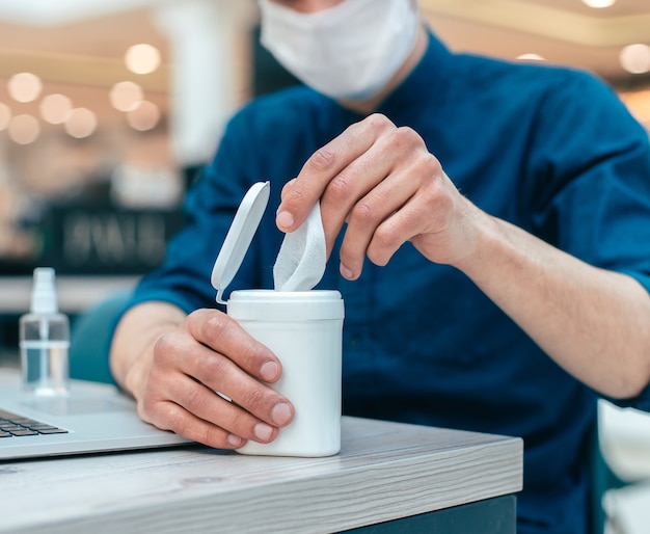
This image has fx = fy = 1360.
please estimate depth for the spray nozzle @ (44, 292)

1.259 meters

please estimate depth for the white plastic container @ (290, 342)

0.931 meters

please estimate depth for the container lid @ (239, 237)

0.952 meters

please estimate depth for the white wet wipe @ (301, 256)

0.951 meters

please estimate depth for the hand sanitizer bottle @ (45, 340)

1.336 meters

